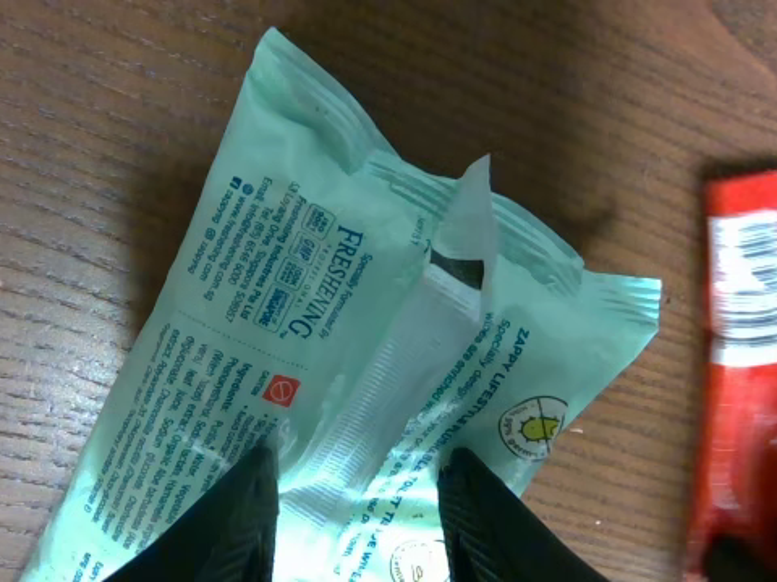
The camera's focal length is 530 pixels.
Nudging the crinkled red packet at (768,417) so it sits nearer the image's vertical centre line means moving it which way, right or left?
Left.
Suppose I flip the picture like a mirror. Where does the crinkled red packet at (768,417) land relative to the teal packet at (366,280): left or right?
Left.
